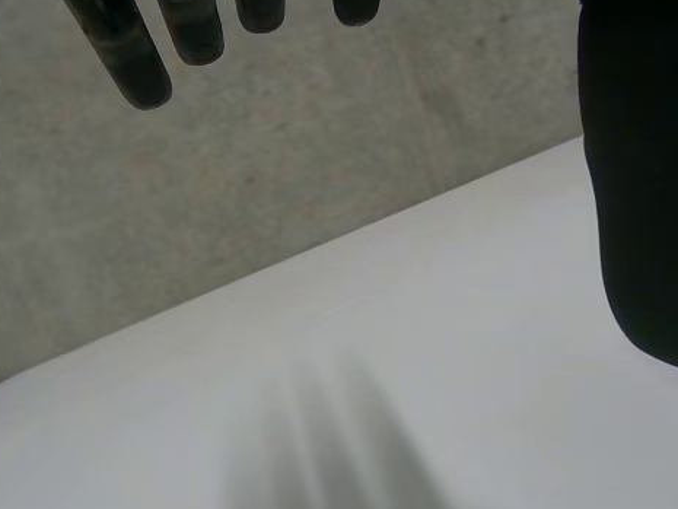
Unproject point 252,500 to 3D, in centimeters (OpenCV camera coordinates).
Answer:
(-4.3, 12.4, 29.4)

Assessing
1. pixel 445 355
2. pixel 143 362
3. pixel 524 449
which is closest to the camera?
pixel 524 449

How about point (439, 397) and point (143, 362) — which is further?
point (143, 362)

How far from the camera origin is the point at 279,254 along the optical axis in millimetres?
667

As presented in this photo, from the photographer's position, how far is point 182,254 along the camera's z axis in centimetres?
64.7

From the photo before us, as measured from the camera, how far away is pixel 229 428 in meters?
0.370

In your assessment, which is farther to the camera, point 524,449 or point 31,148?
point 31,148

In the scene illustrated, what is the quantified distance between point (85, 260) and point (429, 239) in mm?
367

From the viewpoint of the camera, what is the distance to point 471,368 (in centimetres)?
32.8

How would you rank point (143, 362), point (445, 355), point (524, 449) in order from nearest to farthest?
point (524, 449)
point (445, 355)
point (143, 362)

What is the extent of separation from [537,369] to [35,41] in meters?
0.551

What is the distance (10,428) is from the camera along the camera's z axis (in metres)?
0.507

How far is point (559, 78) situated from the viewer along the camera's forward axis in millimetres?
683

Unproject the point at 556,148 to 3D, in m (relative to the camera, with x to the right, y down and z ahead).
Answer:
(0.271, -0.133, 0.693)

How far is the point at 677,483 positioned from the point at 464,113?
0.527m

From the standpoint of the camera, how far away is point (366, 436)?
308mm

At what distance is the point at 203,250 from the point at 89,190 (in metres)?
0.131

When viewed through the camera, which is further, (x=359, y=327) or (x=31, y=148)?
(x=31, y=148)

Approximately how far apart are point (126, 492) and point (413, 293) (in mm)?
237

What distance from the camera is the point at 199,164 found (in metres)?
0.626

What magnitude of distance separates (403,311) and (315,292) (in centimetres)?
12.6

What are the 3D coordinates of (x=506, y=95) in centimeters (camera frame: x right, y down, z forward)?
(20.3, -19.2, 67.6)

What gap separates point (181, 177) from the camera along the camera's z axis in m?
0.626
